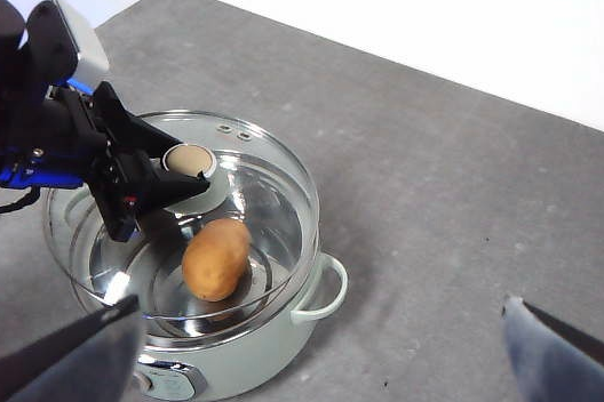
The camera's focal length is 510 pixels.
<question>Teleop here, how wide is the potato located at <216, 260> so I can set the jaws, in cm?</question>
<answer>6.7</answer>
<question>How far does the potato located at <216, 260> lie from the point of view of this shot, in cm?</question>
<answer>52.3</answer>
